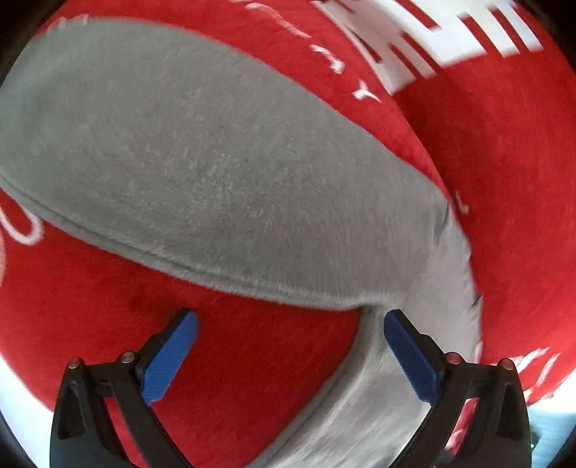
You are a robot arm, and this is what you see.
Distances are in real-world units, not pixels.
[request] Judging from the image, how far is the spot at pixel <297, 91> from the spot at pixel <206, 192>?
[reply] 11.0 cm
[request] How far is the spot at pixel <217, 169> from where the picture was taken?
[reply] 11.6 cm
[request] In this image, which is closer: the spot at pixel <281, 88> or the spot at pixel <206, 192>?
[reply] the spot at pixel <206, 192>
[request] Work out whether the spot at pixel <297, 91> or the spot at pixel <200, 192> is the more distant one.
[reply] the spot at pixel <297, 91>
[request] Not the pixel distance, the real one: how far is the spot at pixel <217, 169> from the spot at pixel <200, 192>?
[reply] 1.7 cm
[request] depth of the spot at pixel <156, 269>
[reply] 10.0 cm
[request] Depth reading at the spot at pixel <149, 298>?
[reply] 10.3 cm
